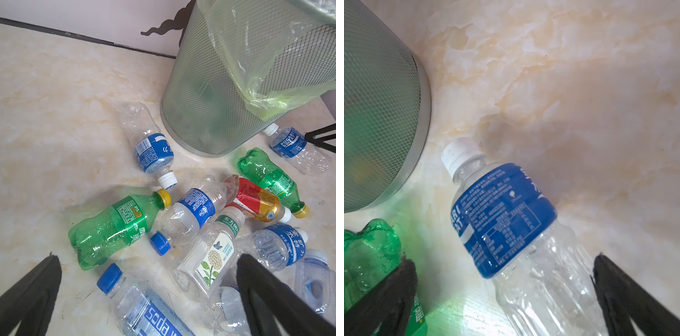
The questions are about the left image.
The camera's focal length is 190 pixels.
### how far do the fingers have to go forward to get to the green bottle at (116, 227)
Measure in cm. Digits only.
13.0

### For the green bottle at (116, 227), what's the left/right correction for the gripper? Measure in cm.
left: 3.9

